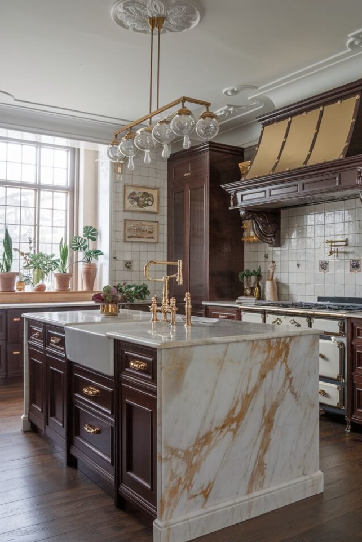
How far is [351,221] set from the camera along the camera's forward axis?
456cm

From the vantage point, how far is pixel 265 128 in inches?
192

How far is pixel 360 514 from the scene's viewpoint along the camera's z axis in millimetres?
2303

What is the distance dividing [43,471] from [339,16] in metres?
3.60

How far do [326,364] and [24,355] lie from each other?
7.73ft

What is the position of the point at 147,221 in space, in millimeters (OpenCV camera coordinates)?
(-447, -657, 6498)

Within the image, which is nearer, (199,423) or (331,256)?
(199,423)

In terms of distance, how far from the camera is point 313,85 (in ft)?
14.8

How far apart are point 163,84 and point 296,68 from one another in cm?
126

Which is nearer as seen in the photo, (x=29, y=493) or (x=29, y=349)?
(x=29, y=493)

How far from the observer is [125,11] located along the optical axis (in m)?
3.39

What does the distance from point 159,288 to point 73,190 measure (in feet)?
5.98

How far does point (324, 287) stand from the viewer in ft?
15.9

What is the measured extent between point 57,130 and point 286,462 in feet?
15.3

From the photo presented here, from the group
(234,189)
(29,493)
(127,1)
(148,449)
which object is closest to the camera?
(148,449)

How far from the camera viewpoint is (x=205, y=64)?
14.0 ft

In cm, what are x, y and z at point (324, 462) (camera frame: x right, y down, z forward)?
(88, 118, 297)

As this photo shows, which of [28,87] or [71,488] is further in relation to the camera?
[28,87]

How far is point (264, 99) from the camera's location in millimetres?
5002

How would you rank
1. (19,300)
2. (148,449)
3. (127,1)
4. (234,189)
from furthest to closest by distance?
(19,300), (234,189), (127,1), (148,449)

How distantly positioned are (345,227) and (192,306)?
6.85 feet

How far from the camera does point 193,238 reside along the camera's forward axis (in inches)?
236

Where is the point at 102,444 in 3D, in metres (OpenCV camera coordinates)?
(-0.42, 0.92, 2.56)
